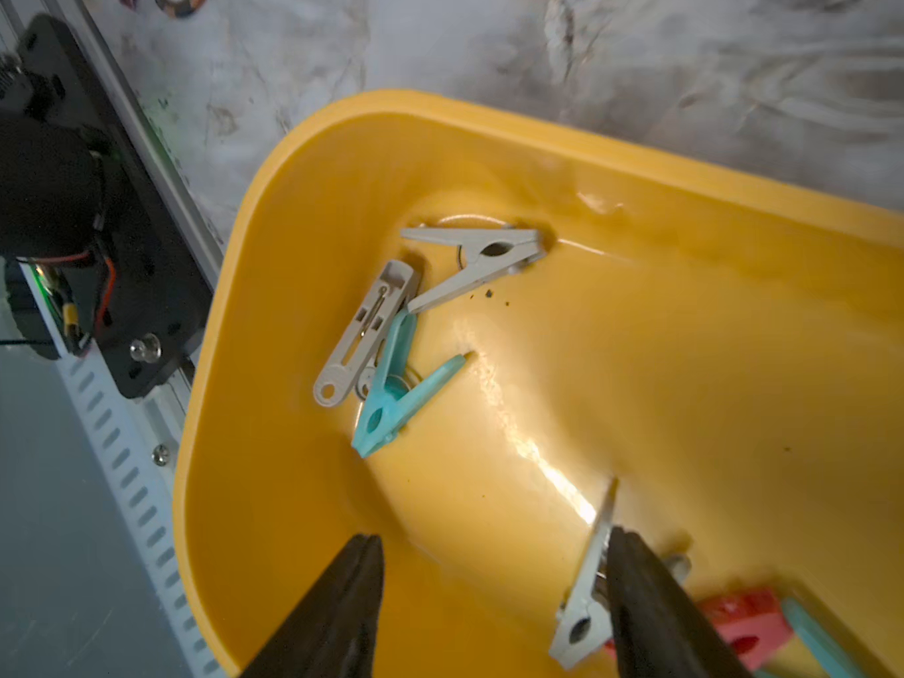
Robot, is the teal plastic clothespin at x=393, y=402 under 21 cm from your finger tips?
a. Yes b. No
a
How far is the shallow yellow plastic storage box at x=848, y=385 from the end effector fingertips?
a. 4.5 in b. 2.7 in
a
